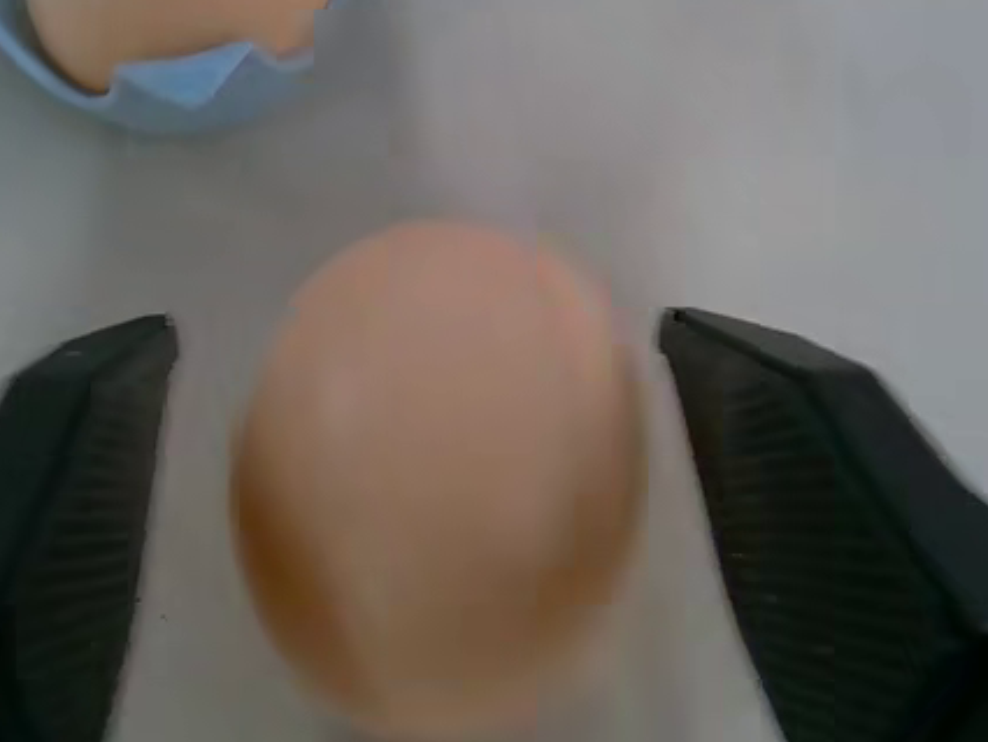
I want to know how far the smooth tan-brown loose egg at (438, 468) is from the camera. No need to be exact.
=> 0.08 m.
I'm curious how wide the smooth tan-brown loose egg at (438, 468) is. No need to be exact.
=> 0.04 m.
